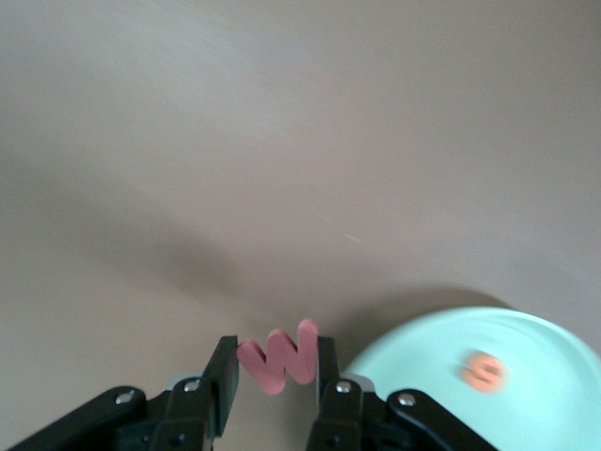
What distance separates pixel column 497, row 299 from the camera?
approximately 24.7 centimeters
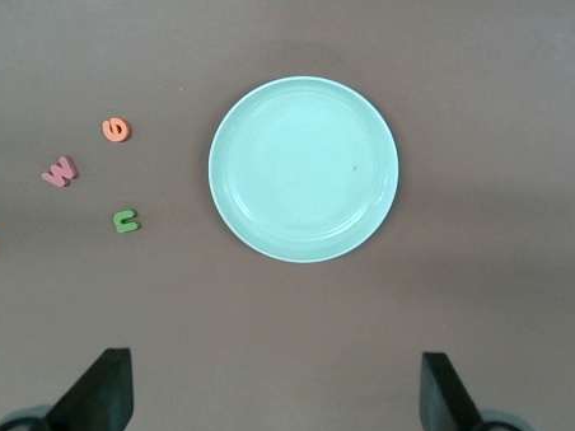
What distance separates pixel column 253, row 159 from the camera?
approximately 53.3 centimeters
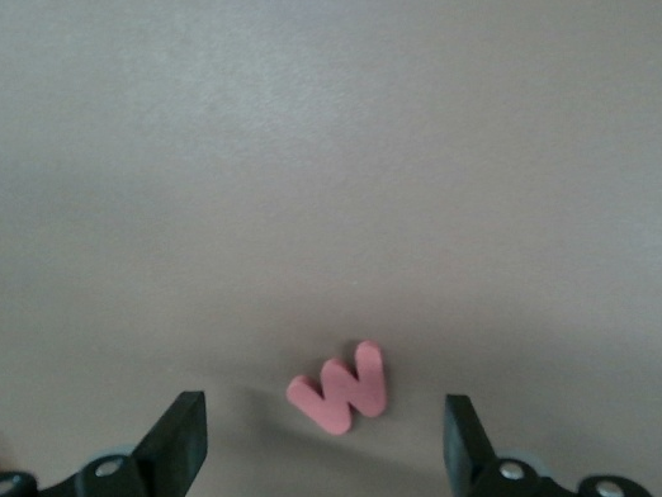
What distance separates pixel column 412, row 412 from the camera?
approximately 18.1 centimeters
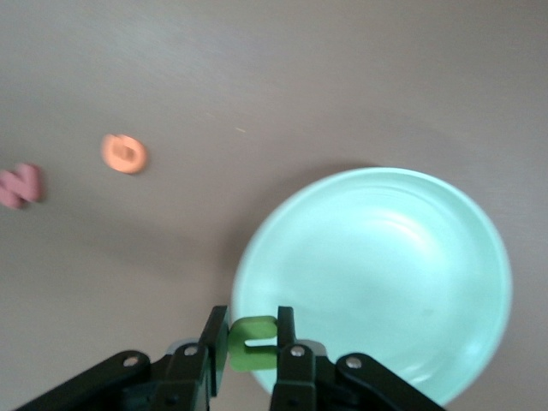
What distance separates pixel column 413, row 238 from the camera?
approximately 25.0 centimeters
